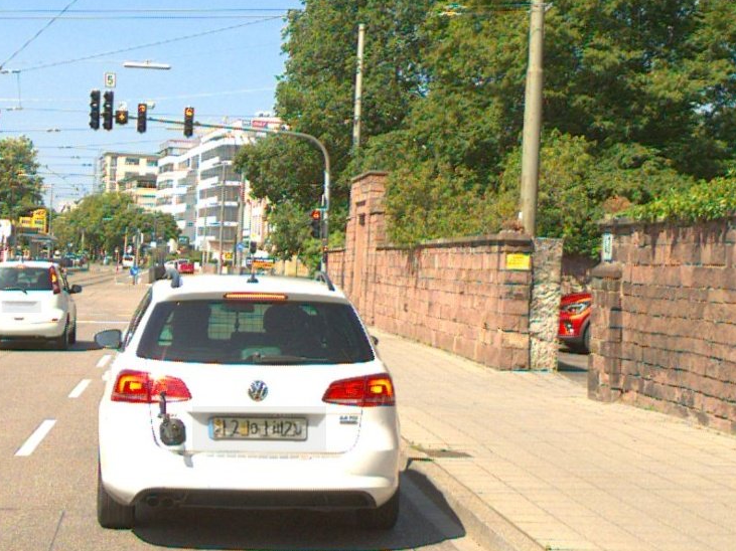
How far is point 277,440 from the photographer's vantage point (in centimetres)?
843

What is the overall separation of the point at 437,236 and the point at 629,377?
13.6m

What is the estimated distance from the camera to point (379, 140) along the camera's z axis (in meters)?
54.8

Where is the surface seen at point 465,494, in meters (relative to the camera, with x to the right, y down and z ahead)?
(0.61, 1.31, 10.36)

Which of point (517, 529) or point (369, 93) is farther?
point (369, 93)

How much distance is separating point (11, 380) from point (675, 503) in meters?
12.7

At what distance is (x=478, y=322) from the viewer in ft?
87.0

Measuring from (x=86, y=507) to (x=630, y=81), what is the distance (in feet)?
121

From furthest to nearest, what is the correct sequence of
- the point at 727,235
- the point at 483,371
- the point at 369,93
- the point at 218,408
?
the point at 369,93
the point at 483,371
the point at 727,235
the point at 218,408

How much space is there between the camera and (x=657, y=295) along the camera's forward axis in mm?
18002

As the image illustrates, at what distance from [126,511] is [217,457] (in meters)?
0.62

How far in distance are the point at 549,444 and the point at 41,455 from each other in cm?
415

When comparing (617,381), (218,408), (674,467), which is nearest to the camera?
(218,408)

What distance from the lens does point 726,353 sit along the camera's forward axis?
1562 cm

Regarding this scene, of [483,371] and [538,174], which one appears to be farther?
[538,174]

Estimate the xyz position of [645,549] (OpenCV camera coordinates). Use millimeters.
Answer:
(1403, 1328, 8418)

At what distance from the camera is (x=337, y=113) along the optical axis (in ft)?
189

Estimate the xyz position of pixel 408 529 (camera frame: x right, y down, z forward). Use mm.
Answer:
(221, 1359, 9194)

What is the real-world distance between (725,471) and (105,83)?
1494 inches

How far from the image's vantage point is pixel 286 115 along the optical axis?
58694mm

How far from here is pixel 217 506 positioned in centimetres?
836

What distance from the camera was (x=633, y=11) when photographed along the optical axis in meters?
48.0

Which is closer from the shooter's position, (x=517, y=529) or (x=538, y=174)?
(x=517, y=529)
